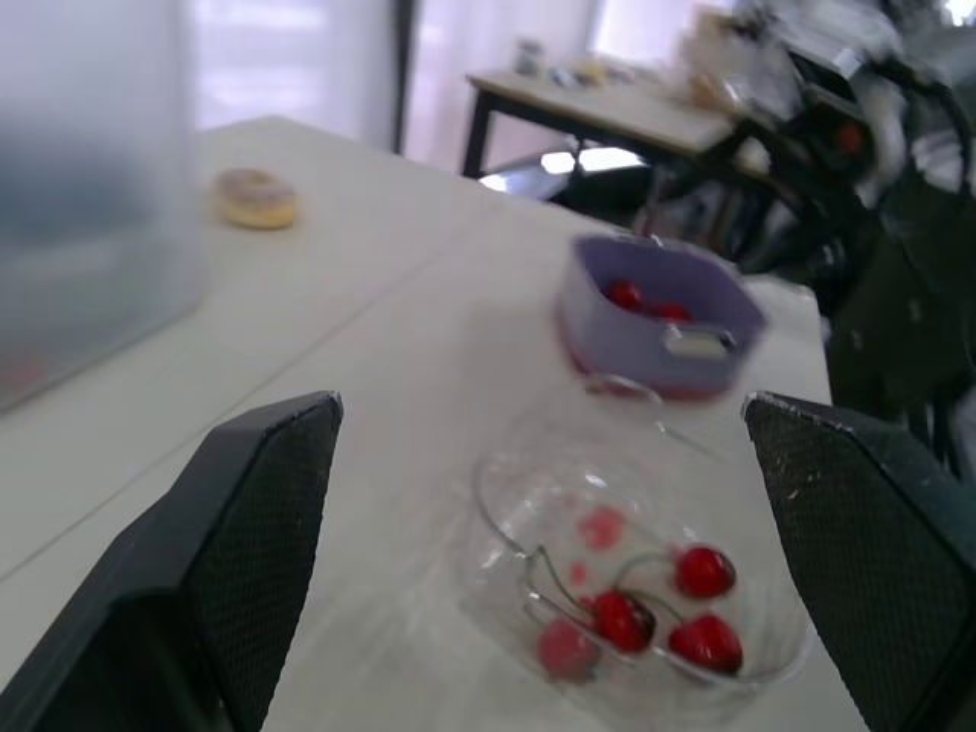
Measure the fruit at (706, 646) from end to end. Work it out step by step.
True span ≈ 2.3 cm
Endpoints: (700, 665), (717, 618)
Span in pixels = √((717 − 700)² + (665 − 618)²) = 50 px
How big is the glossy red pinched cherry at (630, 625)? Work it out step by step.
True span ≈ 3.1 cm
Endpoints: (596, 599), (650, 641)
Span in pixels = √((650 − 596)² + (641 − 599)²) = 68 px
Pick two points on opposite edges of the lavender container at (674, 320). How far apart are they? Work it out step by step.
True span ≈ 14.8 cm
Endpoints: (564, 286), (752, 344)
Span in pixels = √((752 − 564)² + (344 − 286)²) = 197 px
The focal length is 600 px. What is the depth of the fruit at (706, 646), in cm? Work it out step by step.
Distance = focal length × true span / span in pixels = 600 × 2.3 / 50 = 27.6 cm
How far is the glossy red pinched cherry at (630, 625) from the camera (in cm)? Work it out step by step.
Distance = focal length × true span / span in pixels = 600 × 3.1 / 68 = 27.4 cm
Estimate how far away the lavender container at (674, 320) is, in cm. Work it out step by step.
Distance = focal length × true span / span in pixels = 600 × 14.8 / 197 = 45.1 cm
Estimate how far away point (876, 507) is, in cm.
6.8
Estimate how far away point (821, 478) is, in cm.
7.9
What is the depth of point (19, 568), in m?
0.257
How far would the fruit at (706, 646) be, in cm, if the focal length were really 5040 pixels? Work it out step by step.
Distance = focal length × true span / span in pixels = 5040 × 2.3 / 50 = 231.8 cm
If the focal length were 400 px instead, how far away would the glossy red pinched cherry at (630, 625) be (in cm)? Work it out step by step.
Distance = focal length × true span / span in pixels = 400 × 3.1 / 68 = 18.2 cm
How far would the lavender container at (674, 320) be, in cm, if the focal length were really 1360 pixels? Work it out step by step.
Distance = focal length × true span / span in pixels = 1360 × 14.8 / 197 = 102.2 cm
